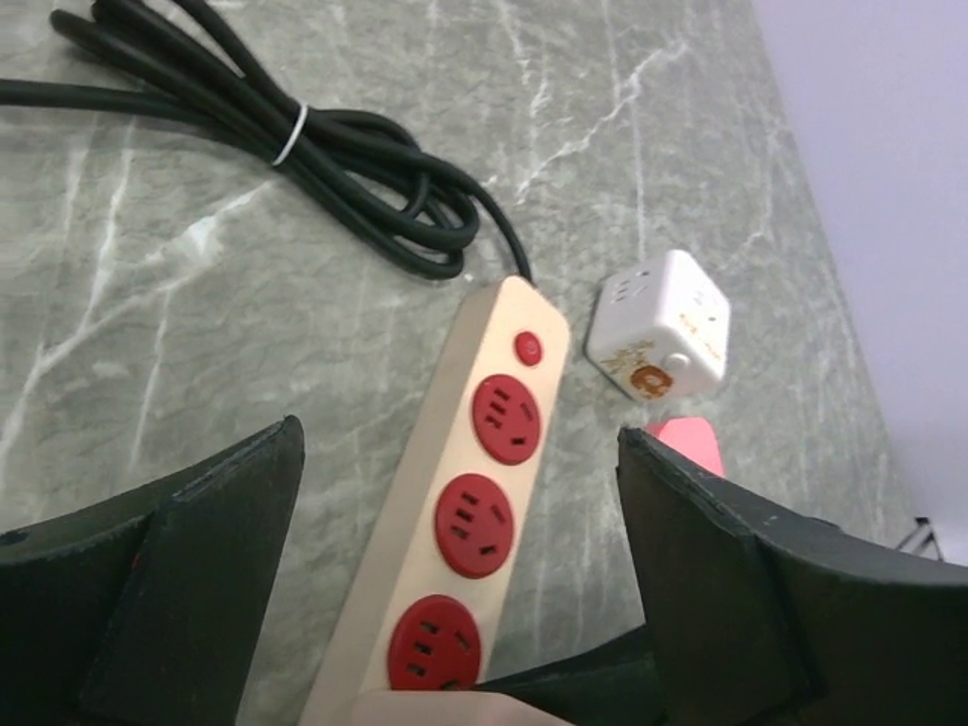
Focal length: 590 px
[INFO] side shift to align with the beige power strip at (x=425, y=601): left 12 mm
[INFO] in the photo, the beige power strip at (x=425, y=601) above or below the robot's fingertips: below
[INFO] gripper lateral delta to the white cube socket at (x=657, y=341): right 92 mm
